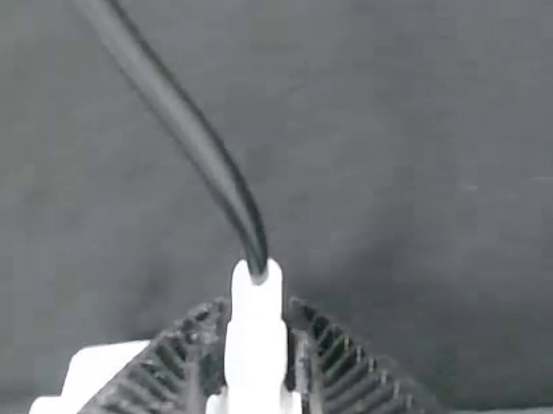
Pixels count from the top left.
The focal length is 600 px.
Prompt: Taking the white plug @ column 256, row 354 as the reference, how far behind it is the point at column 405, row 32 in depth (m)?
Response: That's about 0.022 m.

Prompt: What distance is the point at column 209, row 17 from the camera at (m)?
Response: Maybe 0.138 m.

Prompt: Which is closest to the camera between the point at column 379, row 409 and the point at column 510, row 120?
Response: The point at column 379, row 409, it seems.

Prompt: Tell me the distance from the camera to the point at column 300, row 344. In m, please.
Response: Close to 0.114 m.

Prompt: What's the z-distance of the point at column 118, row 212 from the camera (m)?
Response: Looks like 0.140 m.

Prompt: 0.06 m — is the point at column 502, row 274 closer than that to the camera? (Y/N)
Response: N

